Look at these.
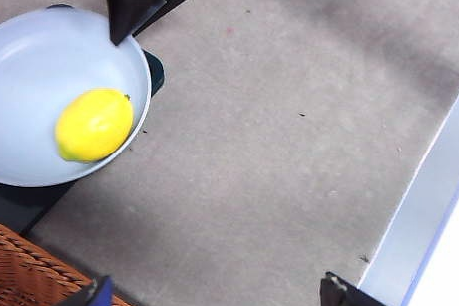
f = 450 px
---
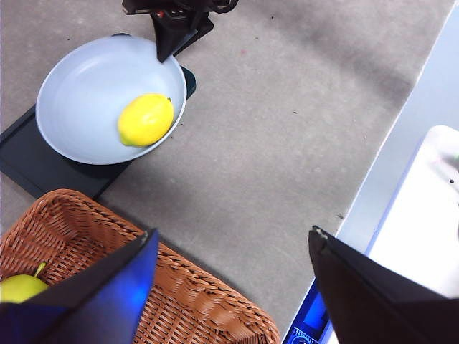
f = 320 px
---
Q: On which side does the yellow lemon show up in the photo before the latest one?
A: Left
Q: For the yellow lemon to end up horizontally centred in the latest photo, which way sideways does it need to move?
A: Right
